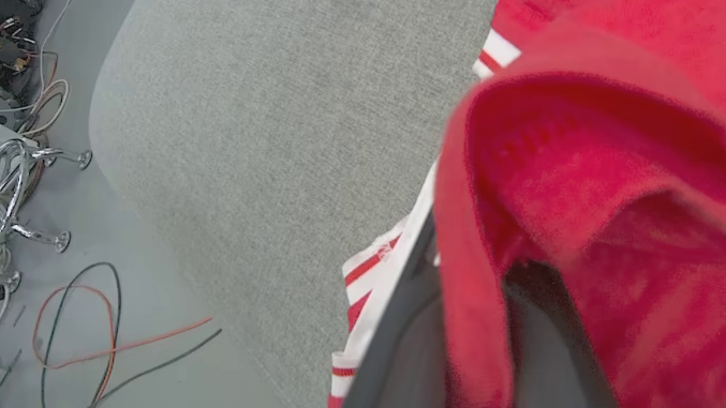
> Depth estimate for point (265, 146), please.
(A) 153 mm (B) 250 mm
B
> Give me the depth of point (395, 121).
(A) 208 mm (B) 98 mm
A
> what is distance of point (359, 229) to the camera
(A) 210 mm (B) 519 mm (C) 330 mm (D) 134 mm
A
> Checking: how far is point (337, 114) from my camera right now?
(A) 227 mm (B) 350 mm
A
